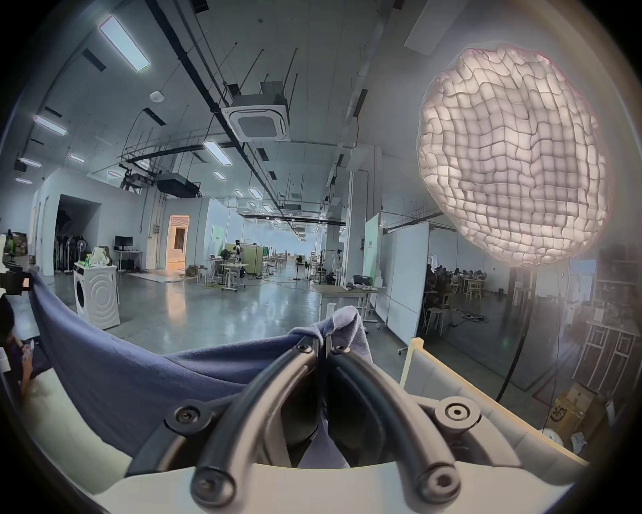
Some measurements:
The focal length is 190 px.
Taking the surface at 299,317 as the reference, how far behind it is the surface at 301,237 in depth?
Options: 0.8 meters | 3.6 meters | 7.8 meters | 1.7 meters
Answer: 3.6 meters
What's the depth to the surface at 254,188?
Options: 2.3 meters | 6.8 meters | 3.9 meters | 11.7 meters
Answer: 6.8 meters
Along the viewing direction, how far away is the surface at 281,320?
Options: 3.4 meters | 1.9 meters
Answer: 3.4 meters
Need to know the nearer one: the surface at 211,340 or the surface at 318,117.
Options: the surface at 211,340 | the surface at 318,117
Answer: the surface at 211,340
